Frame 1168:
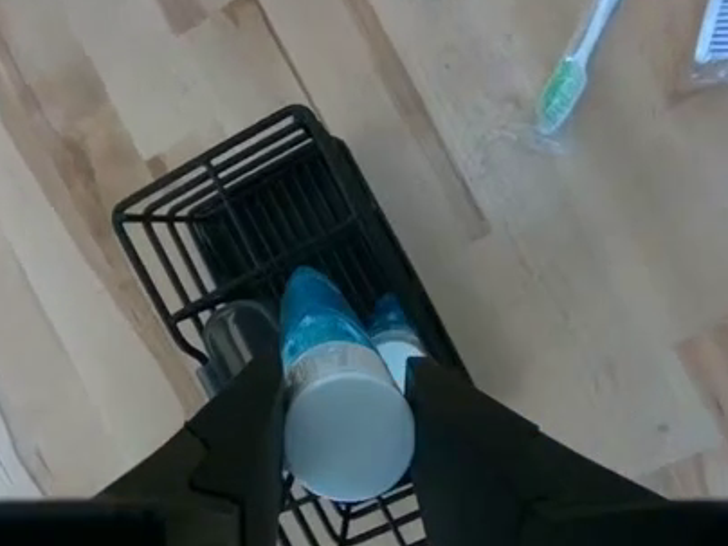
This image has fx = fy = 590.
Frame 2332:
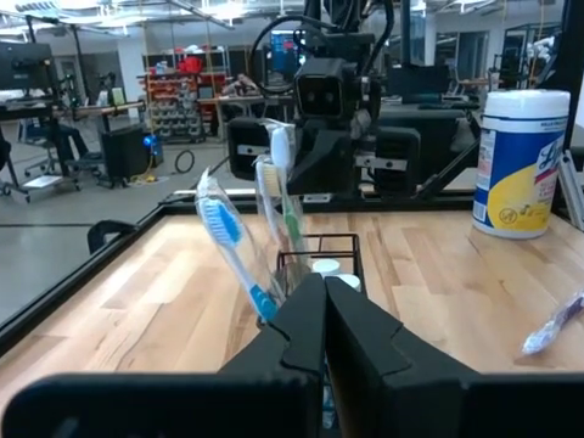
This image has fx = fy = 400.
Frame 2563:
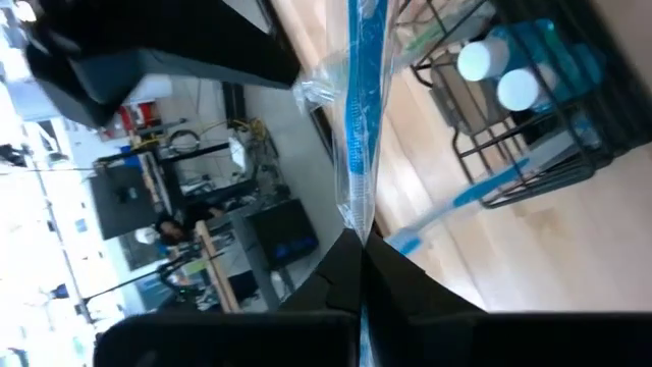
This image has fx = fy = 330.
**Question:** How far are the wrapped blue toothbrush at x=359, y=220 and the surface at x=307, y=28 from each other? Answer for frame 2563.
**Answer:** about 53.0 centimeters

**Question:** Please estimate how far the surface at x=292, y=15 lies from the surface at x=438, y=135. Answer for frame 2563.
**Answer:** about 37.0 centimeters

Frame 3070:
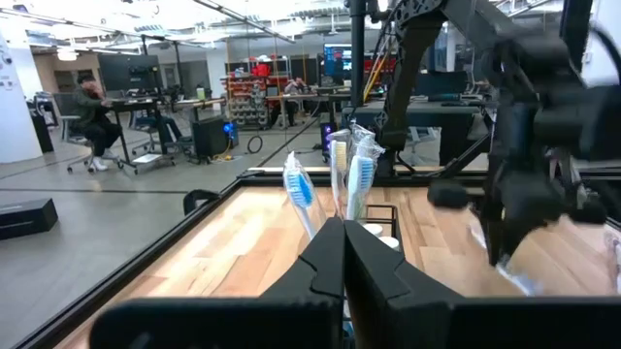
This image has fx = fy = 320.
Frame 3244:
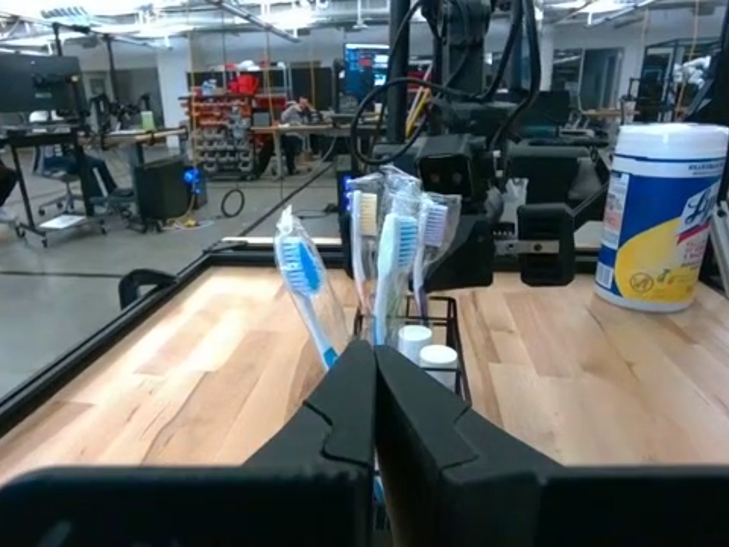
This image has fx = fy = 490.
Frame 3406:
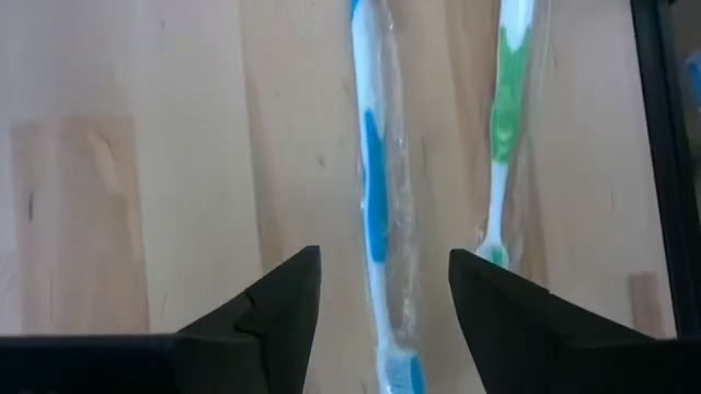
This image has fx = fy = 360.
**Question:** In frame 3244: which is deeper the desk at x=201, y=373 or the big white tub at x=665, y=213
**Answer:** the big white tub

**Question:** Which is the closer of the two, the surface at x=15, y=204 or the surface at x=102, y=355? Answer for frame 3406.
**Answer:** the surface at x=102, y=355

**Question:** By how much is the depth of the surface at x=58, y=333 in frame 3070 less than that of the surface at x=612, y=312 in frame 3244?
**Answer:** 31.2 centimeters

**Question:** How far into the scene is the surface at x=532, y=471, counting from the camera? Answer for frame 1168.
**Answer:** about 6.6 centimeters

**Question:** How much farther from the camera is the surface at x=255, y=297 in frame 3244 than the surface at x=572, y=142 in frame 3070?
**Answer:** 43.8 centimeters

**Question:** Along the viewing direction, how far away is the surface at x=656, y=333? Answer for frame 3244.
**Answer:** about 63.8 centimeters

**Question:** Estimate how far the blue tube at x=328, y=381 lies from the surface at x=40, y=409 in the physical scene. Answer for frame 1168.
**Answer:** about 27.7 centimeters

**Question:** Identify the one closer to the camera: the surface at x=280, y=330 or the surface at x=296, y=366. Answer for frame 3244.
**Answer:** the surface at x=296, y=366

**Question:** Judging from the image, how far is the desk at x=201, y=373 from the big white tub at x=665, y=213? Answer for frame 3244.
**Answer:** about 60.1 centimeters

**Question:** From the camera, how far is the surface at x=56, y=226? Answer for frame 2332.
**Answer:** about 261.0 centimeters

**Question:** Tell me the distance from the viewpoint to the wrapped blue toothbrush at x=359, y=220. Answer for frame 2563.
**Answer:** about 10.7 centimeters

